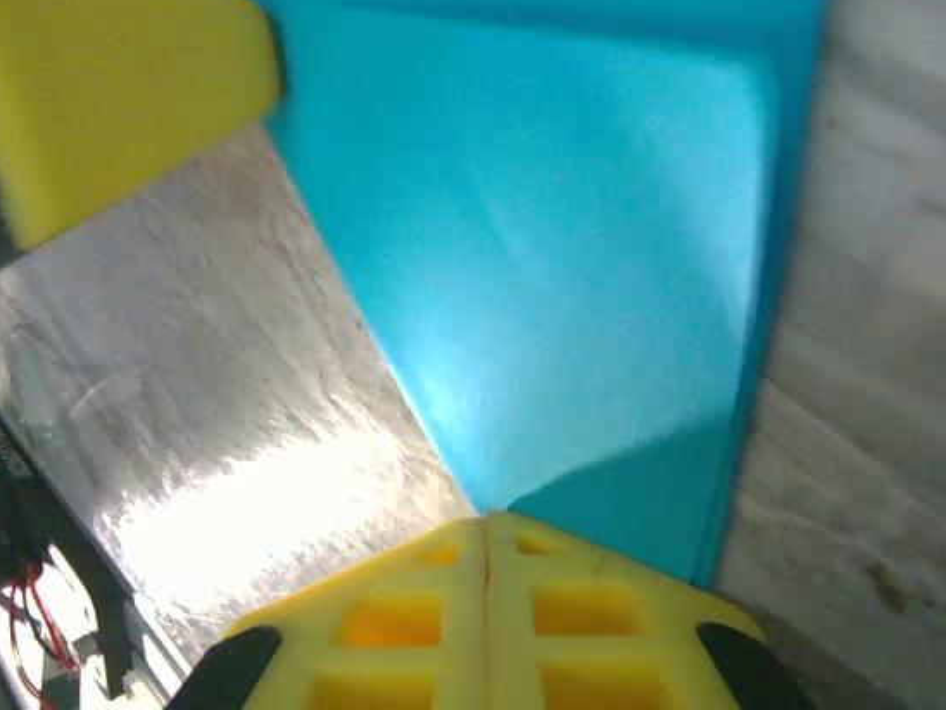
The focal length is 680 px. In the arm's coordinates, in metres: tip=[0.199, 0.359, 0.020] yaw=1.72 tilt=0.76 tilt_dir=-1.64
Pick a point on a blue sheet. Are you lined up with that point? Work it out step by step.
Blue sheet: at (539, 126)
Where the gripper would land if lowered vertically: (498, 545)
Error right in the picture ≈ 0.009 m
Error up in the picture ≈ 0.057 m
Picture right, in the arm's axes = (cos(yaw), sin(yaw)) = (cos(1.72), sin(1.72)) = (-0.149, 0.989)
Picture up, in the arm's axes = (-sin(yaw), cos(yaw)) = (-0.989, -0.149)
Move = error right × picture right + error up × picture up = 0.009 × (-0.149, 0.989) + 0.057 × (-0.989, -0.149) = (-0.058, 0.000) m
Target = tip + move = (0.199, 0.359) + (-0.058, 0.000) = (0.141, 0.359) m
Length of the move = √((-0.058)² + 0.000²) = 0.058 m
Lined up (within 0.02 m)? 0.058 ≥ 0.02, so no
